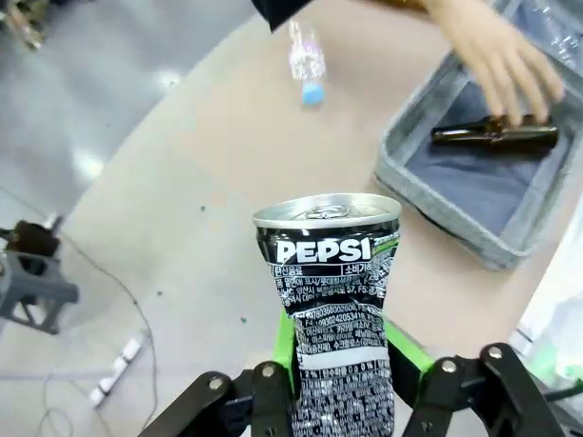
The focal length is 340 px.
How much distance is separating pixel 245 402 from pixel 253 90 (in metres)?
0.530

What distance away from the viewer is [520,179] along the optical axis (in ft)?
1.338

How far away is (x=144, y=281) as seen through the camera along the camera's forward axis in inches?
19.04

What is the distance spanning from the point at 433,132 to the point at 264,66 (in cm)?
31.4

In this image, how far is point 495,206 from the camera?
15.95 inches

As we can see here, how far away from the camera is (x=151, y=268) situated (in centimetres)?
48.7

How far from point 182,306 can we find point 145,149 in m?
0.285

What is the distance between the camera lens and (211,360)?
0.427m

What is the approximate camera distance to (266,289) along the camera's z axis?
1.451ft

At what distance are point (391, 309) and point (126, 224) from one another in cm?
42.6

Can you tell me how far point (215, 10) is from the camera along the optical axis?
6.331 ft

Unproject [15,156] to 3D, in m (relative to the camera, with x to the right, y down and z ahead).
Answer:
(-1.923, -0.467, 1.834)

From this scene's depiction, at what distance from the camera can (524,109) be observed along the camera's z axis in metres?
0.432

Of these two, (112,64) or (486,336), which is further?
(112,64)

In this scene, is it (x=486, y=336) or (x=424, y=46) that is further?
(x=424, y=46)

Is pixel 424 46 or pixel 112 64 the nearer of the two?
pixel 424 46

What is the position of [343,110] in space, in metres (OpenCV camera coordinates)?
(0.078, -0.164, 0.502)
